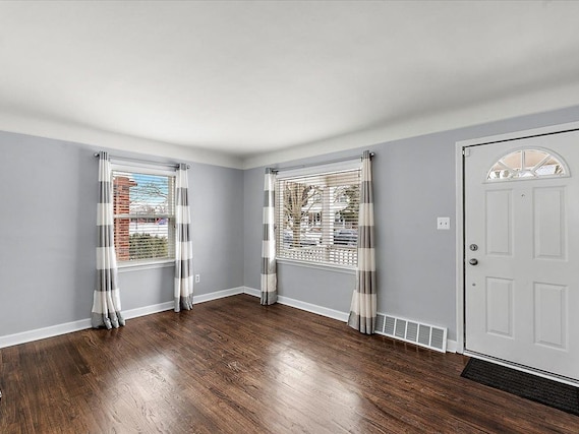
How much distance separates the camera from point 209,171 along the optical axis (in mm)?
5005

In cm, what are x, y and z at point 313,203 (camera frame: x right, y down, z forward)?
(37, -20, 449)

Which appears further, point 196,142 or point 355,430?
point 196,142

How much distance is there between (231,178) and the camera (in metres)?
5.33

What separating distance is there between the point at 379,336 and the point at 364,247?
1045 mm

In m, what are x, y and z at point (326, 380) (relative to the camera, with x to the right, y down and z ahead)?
(0.31, 1.38, 2.53)

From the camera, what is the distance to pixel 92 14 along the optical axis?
5.40 feet

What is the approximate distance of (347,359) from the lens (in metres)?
2.92

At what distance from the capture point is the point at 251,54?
205 centimetres

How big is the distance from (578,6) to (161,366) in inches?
152

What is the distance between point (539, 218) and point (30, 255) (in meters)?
5.15

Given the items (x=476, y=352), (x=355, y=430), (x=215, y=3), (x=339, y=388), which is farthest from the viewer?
(x=476, y=352)

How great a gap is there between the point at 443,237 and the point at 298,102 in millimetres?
2043

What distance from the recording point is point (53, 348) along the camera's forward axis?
3185 millimetres

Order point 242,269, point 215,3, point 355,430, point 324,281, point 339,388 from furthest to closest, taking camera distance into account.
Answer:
point 242,269
point 324,281
point 339,388
point 355,430
point 215,3

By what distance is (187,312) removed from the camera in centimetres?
438

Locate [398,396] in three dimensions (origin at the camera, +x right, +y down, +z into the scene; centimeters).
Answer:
(84, 138, 229)

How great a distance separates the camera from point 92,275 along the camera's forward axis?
12.4ft

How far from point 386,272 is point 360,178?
1226 mm

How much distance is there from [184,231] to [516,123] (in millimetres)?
4182

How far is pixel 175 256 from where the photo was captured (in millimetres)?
4561

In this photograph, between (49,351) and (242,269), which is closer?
(49,351)
